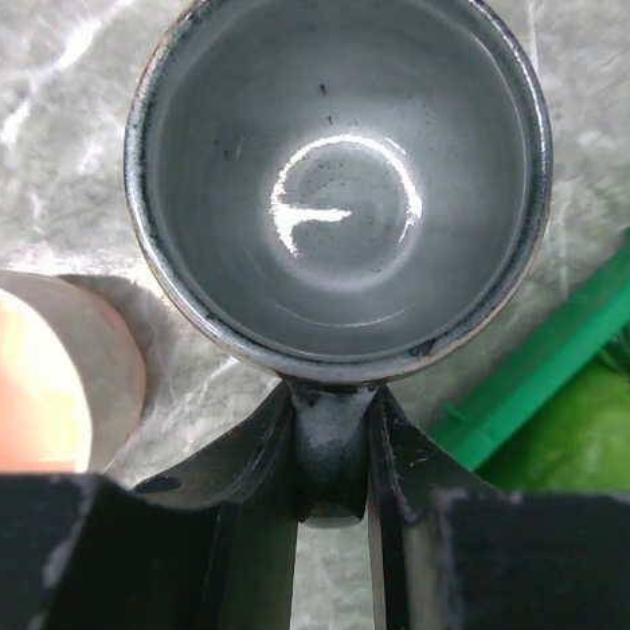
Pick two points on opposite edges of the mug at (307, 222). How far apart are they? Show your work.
Physical span ≈ 8.4 cm
Opposite edges: (182, 313), (529, 63)
Apparent span = √((529 - 182)² + (313 - 63)²) = 428 px
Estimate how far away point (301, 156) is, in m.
0.130
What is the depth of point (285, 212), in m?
0.130
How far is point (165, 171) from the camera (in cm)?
10.4
